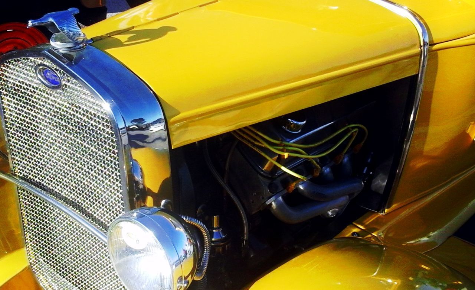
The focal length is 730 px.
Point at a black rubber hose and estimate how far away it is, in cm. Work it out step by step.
Location: (228, 191)
Endpoints: (203, 141), (248, 239)
Apparent span = √((248 − 203)² + (239 − 141)²) = 108 px
Physical span ≈ 31.4 cm
Depth = focal length × physical span / apparent span = 730 × 31.4 / 108 = 212.2 cm
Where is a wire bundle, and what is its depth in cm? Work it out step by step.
Location: (298, 148)
Endpoints: (238, 139), (362, 145)
Apparent span = √((362 − 238)² + (145 − 139)²) = 124 px
Physical span ≈ 36.3 cm
Depth = focal length × physical span / apparent span = 730 × 36.3 / 124 = 213.7 cm
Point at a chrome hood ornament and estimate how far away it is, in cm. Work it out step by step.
Location: (62, 29)
Endpoints: (43, 16), (85, 45)
Apparent span = √((85 − 43)² + (45 − 16)²) = 51 px
Physical span ≈ 13.6 cm
Depth = focal length × physical span / apparent span = 730 × 13.6 / 51 = 194.7 cm
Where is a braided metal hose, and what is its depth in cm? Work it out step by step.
Location: (205, 239)
Endpoints: (169, 199), (205, 276)
Apparent span = √((205 − 169)² + (276 − 199)²) = 85 px
Physical span ≈ 22.4 cm
Depth = focal length × physical span / apparent span = 730 × 22.4 / 85 = 192.4 cm
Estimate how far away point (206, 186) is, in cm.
220.7
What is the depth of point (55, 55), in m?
1.936
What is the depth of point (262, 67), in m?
1.973
